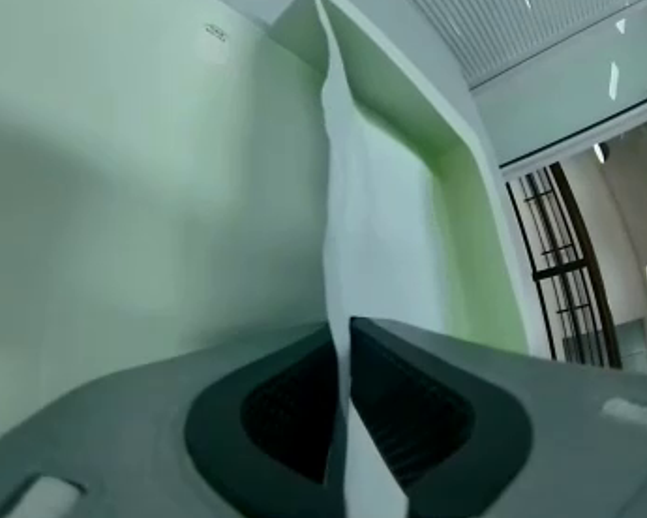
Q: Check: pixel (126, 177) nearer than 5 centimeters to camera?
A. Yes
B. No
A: B.
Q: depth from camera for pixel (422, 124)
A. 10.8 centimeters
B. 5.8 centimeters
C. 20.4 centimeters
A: C.
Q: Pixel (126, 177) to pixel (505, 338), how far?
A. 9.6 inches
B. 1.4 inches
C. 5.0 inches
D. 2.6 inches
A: A.
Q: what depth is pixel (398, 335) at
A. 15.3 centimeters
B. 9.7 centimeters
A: B.
